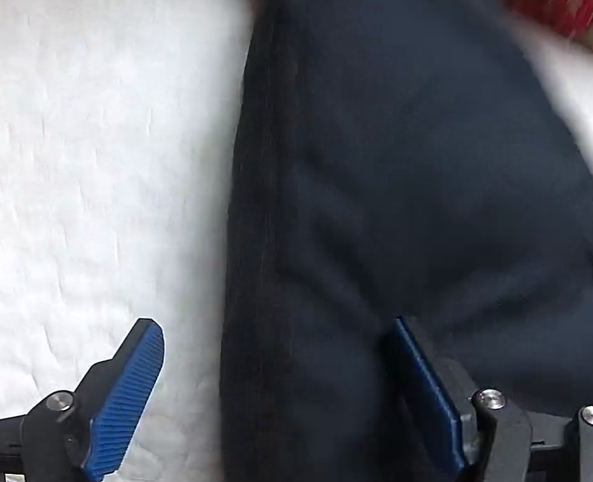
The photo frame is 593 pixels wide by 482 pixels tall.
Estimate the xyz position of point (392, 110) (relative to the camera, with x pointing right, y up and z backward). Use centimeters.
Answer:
(3.9, 5.3, -14.6)

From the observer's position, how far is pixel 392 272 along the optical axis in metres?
0.12

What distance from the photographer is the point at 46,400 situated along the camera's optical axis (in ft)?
0.23

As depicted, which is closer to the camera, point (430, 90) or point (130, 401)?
point (130, 401)

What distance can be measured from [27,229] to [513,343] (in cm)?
20.4

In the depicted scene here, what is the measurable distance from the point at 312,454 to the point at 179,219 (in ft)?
0.34

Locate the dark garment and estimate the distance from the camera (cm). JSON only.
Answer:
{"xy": [406, 189], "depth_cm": 13.6}

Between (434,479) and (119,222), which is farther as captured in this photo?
(119,222)

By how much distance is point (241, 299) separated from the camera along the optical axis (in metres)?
0.12

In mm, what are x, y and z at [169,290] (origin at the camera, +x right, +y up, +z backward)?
(-50, -20, -144)

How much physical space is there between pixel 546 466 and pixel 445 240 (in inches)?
3.53

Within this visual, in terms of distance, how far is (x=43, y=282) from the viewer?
5.14 inches

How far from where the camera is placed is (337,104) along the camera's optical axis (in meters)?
0.14

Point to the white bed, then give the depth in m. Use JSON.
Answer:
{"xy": [15, 127], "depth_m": 0.146}

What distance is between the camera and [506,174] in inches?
5.90

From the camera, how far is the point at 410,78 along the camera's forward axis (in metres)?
0.15

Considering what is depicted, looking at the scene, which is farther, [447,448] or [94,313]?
[94,313]

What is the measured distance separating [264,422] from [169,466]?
5.8 centimetres

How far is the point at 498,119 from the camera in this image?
162 mm
